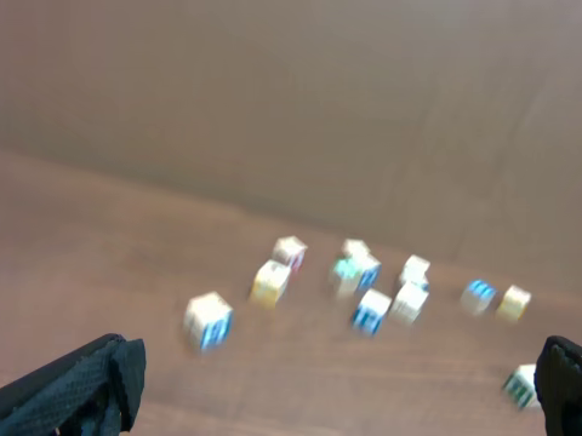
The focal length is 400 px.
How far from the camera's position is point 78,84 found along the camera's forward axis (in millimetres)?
602

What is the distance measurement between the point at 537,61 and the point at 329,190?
1.172 feet

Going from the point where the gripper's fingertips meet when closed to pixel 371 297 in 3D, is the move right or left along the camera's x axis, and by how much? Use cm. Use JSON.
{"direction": "right", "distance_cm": 8.7}

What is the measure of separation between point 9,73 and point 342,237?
55.0 cm

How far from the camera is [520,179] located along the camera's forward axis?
0.604 meters

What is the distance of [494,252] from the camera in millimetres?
662

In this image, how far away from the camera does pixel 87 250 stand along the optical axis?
0.452 meters

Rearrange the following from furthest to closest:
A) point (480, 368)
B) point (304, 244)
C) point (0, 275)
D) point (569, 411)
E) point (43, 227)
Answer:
1. point (304, 244)
2. point (43, 227)
3. point (480, 368)
4. point (0, 275)
5. point (569, 411)

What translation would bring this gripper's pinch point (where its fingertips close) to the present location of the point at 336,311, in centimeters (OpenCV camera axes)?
(4.7, 7.7, 36.7)

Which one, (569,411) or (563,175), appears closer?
(569,411)

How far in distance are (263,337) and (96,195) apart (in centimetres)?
33.0

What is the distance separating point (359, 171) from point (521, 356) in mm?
343

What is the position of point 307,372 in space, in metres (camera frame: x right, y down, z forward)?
(0.016, 0.144, 0.367)

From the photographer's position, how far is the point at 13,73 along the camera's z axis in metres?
0.604

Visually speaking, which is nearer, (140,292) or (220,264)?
(140,292)

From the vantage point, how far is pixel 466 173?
60.8 centimetres

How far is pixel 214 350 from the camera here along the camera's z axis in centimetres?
36.5

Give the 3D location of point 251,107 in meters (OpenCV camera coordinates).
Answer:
(-0.057, -0.165, 0.594)

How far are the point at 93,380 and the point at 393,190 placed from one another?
1.935 feet

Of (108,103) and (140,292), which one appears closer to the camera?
(140,292)

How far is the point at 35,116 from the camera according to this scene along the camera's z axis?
62.9 centimetres

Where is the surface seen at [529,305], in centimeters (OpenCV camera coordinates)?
(37.6, 13.9, 58.7)

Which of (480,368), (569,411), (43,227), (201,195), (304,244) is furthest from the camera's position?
(201,195)

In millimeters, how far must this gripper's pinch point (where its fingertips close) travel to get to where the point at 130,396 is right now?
46

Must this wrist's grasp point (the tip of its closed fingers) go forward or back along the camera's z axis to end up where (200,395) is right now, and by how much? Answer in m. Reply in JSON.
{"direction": "forward", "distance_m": 0.225}

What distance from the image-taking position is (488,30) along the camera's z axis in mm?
520

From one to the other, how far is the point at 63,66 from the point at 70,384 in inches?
25.27
